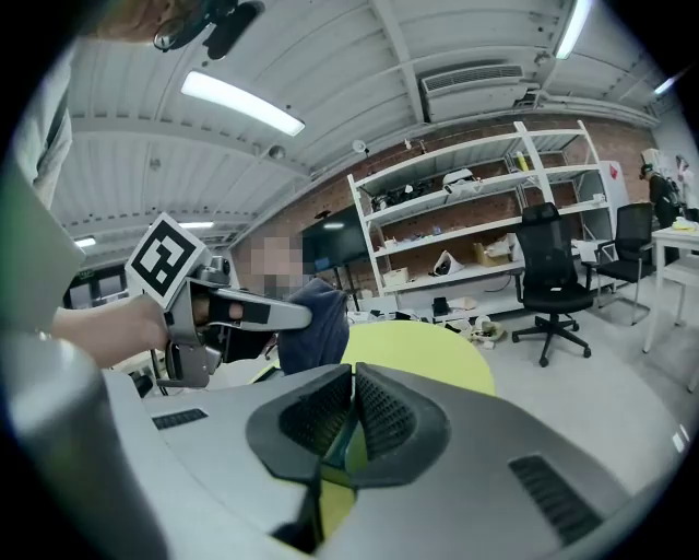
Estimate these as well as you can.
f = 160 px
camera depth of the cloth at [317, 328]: 18cm
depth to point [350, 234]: 221cm
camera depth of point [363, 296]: 283cm
